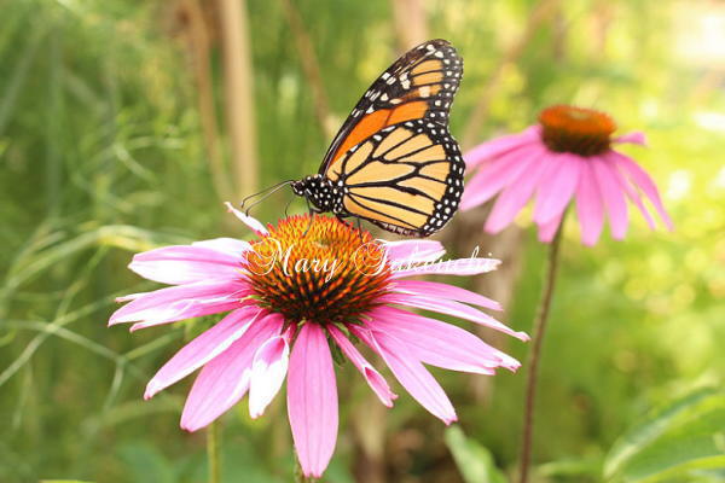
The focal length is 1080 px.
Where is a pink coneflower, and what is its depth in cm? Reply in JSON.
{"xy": [309, 319], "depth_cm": 25.5}
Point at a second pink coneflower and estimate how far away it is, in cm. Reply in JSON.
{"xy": [562, 175], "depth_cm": 34.0}
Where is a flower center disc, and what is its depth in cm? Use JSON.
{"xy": [318, 271], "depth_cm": 25.8}
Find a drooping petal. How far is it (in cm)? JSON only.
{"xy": [312, 400], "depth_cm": 22.9}
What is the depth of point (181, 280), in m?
0.258
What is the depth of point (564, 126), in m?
0.352
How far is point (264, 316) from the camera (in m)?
0.257
